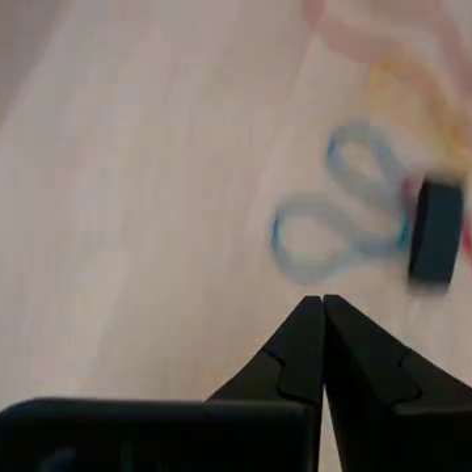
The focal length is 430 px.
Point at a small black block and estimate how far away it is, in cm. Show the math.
Location: (438, 223)
Opposite edges: (428, 286), (445, 180)
Span in the image = sqrt((445 - 428)**2 + (286 - 180)**2) = 107 px
Actual span ~ 5.5 cm
Distance = focal length * actual span / span in the image = 430 * 5.5 / 107 = 22.1 cm
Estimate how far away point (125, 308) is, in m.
0.21
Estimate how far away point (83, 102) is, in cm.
23.4
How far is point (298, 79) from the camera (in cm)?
24.9
